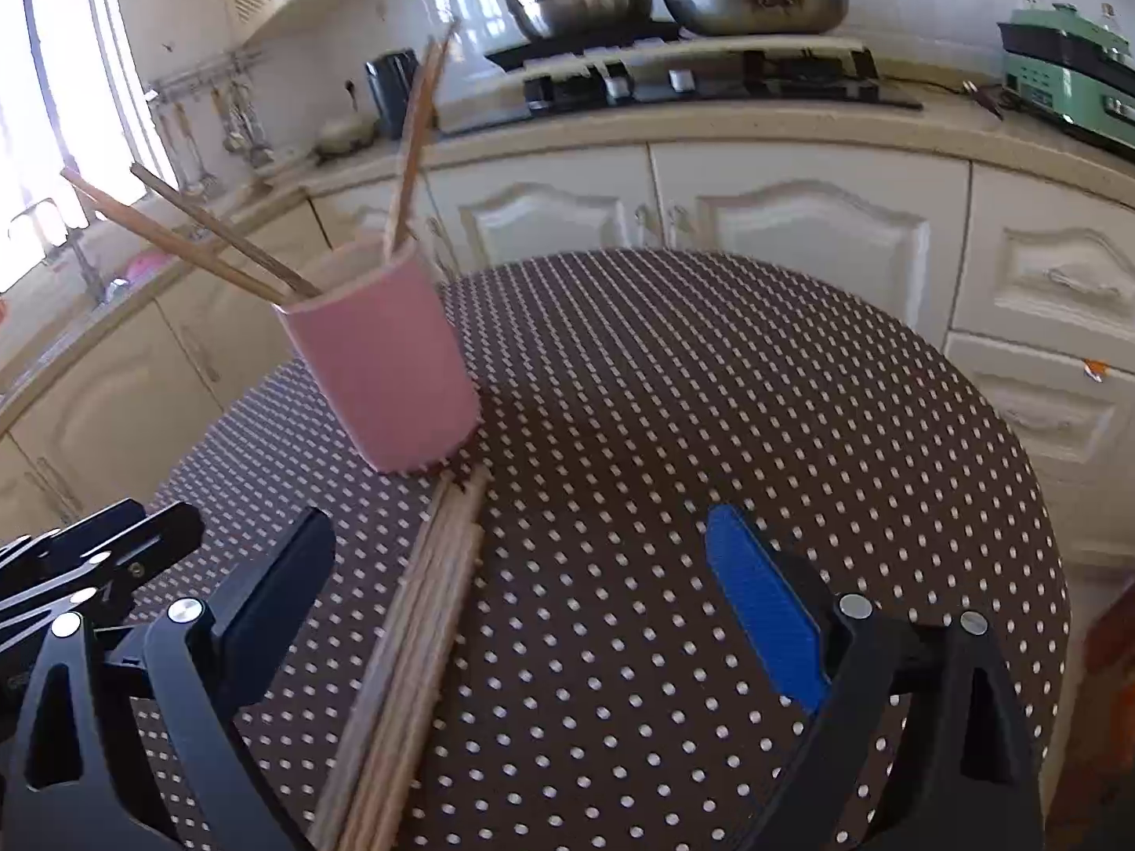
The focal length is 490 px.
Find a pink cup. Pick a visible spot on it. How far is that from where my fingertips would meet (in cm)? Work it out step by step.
Where the fingertips would meet: at (526, 506), depth ≈ 12.9 cm
Pink cup: at (376, 341), depth ≈ 21.9 cm
Ahead = object depth − fingertip depth = 21.9 − 12.9 = 9.0 cm
Right of the fingertips ≈ -6.9 cm
Down from the fingertips ≈ -5.1 cm
Straight-line distance = √(ahead² + right² + down²) = √(9.0² + (-6.9)² + (-5.1)²) = 12.4 cm
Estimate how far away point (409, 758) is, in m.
0.13
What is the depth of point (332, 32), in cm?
130.8
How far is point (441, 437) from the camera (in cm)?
26.0
